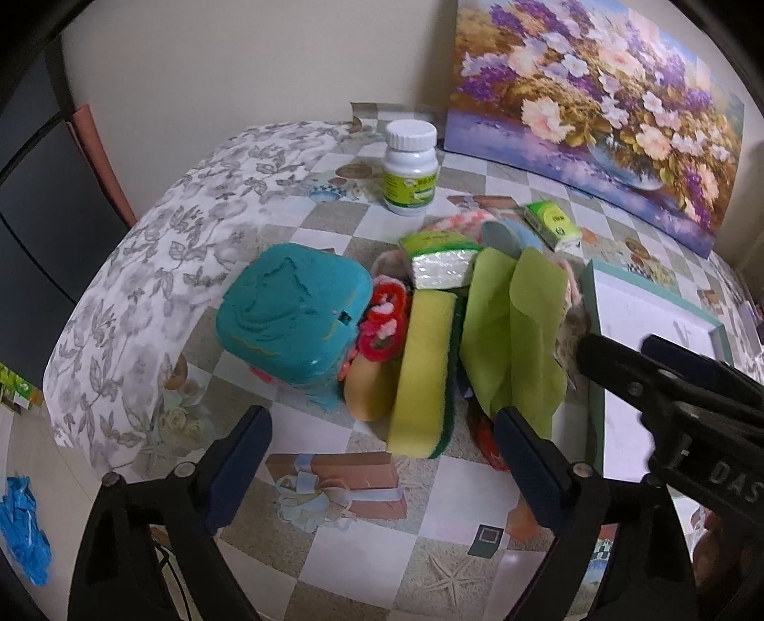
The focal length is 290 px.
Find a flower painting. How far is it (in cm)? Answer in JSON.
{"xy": [585, 122], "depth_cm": 27.9}
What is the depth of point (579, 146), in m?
0.310
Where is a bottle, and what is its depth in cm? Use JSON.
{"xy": [409, 162], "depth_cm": 25.4}
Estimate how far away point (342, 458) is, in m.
0.193
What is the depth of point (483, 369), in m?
0.168
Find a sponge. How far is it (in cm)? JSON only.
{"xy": [423, 410], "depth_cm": 13.9}
